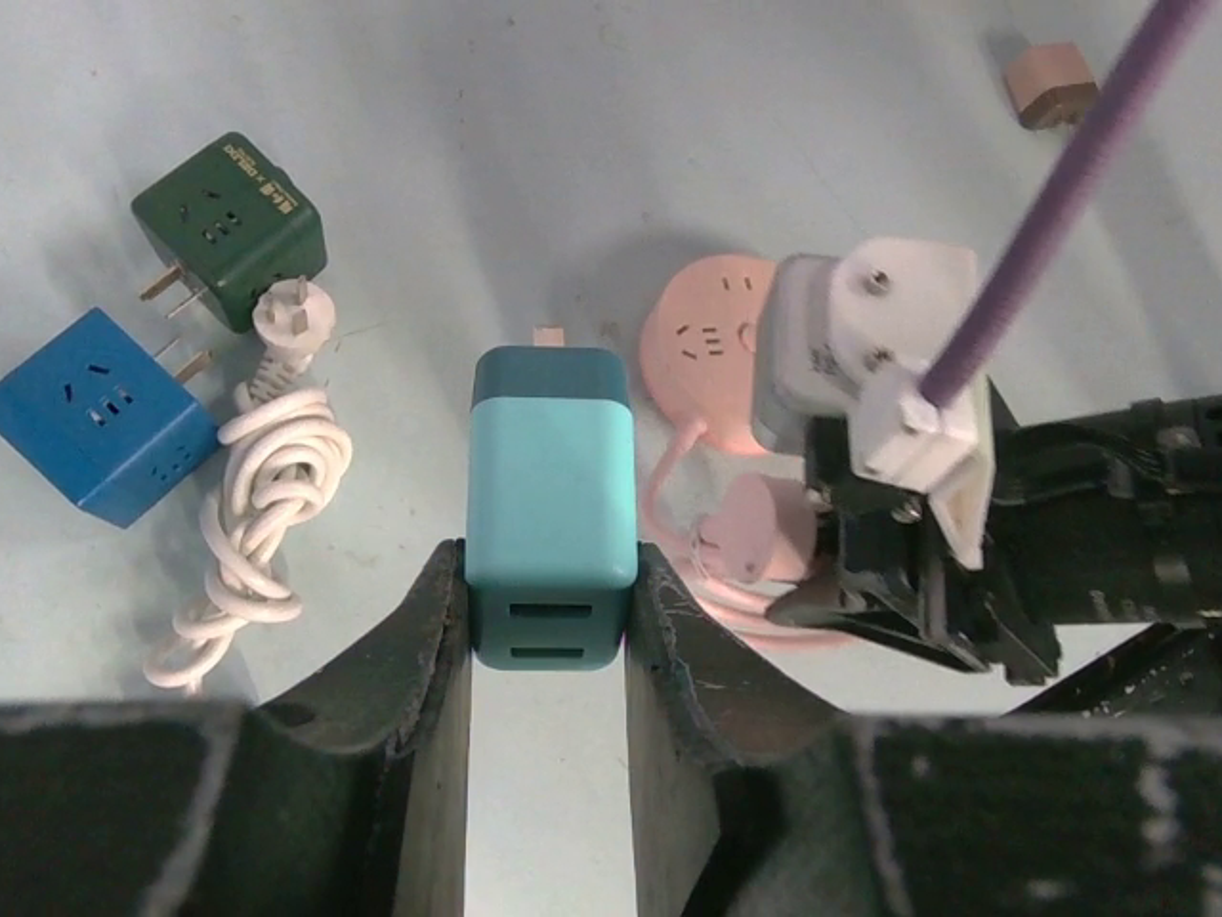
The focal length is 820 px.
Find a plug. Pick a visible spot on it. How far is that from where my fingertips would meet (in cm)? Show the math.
Where the fingertips would meet: pixel (557, 558), depth ≈ 14.9 cm
Plug: pixel (107, 425), depth ≈ 30.9 cm
Forward = object depth - fingertip depth = 30.9 - 14.9 = 16.0 cm
Right of the fingertips ≈ -17.3 cm
Down from the fingertips ≈ -3.1 cm
Straight-line distance = √(forward² + right² + down²) = √(16.0² + (-17.3)² + (-3.1)²) = 23.8 cm
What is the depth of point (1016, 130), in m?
0.520
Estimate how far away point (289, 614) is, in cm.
33.2
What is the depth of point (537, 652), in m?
0.134
